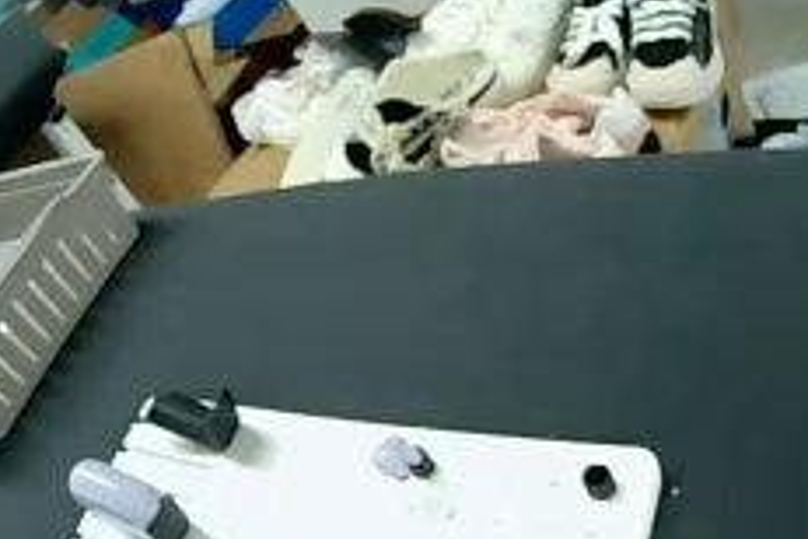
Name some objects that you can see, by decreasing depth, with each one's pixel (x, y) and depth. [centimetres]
- cardboard box: [148, 110], 161.3 cm
- white sneaker: [414, 103], 82.3 cm

